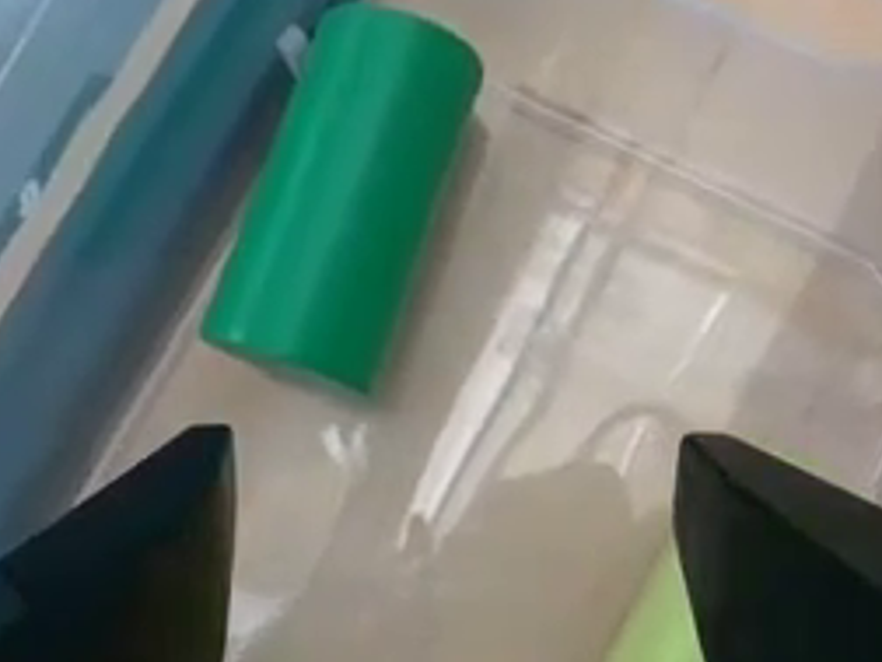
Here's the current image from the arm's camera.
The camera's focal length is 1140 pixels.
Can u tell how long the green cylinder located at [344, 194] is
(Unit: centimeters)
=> 6.3 cm
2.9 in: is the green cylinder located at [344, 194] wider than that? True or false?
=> False
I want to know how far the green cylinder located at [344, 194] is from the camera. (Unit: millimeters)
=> 186 mm
